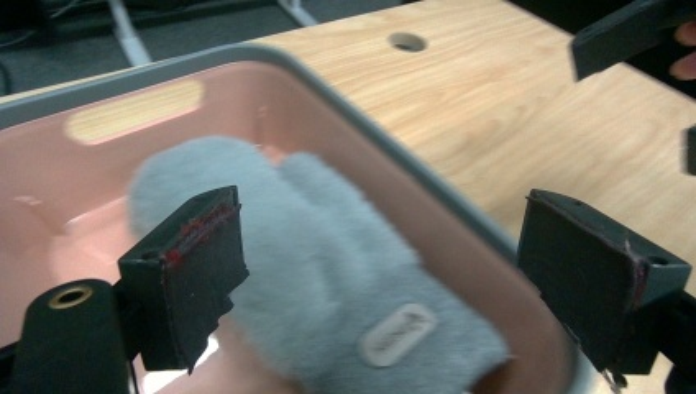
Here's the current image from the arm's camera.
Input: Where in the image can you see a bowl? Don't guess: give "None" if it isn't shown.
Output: None
